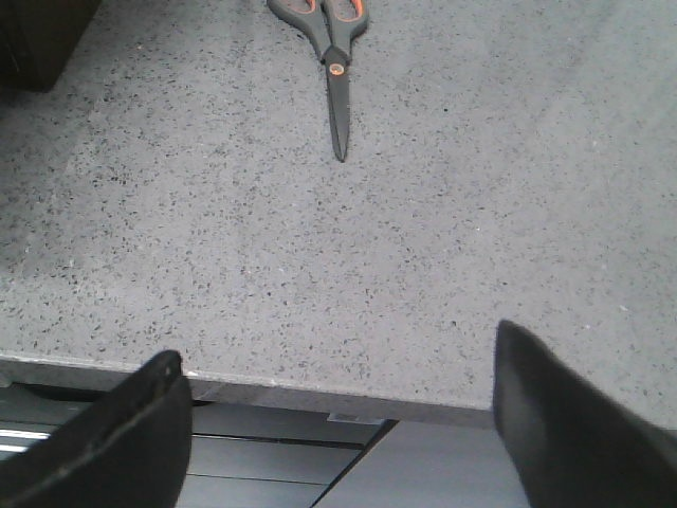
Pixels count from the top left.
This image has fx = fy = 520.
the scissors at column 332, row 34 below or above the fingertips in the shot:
above
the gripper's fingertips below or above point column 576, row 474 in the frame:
above
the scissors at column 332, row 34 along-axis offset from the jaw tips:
13.0 in
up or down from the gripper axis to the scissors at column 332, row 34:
up
